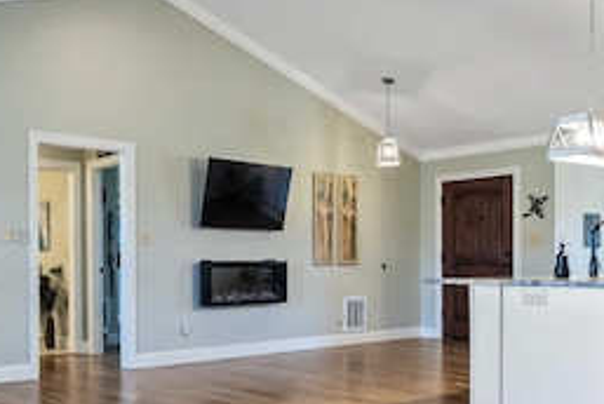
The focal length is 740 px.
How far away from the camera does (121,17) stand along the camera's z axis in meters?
6.76

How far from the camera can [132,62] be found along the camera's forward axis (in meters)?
6.82

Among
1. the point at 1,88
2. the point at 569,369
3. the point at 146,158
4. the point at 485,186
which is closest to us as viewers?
the point at 569,369

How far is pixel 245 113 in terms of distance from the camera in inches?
311

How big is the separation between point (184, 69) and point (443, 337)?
479 centimetres

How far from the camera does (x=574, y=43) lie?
7110 millimetres

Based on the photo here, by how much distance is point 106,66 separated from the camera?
661 centimetres

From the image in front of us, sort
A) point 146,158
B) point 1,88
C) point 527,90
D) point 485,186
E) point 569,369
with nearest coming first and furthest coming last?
point 569,369, point 1,88, point 146,158, point 527,90, point 485,186

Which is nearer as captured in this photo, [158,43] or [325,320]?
[158,43]

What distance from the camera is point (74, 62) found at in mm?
6345

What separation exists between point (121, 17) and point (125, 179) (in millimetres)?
1434

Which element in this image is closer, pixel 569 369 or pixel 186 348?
pixel 569 369

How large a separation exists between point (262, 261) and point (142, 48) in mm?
2452

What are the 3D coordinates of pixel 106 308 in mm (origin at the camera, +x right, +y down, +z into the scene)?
(-2158, 1168, 7965)

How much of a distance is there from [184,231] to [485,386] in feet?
12.0

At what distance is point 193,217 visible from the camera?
725cm

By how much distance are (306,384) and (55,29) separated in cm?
361

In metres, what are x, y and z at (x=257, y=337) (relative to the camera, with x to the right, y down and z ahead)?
(-0.47, 1.40, 7.72)

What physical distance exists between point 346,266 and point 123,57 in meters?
3.70

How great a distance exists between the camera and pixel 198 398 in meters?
5.19

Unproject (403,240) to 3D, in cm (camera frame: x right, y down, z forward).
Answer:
(119, 52, 984)

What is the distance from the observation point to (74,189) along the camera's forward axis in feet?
25.4

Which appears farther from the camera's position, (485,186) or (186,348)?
(485,186)
